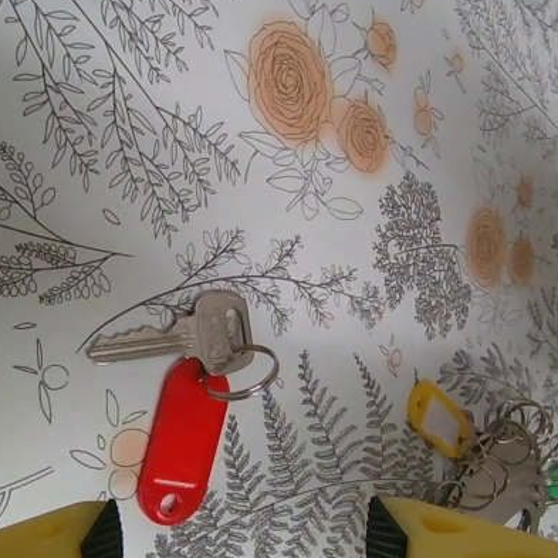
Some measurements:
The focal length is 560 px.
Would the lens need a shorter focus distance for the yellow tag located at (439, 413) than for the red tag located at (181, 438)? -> no
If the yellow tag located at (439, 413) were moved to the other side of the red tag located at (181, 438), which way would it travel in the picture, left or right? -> left
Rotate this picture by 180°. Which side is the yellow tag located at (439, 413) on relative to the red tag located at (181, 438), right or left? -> left
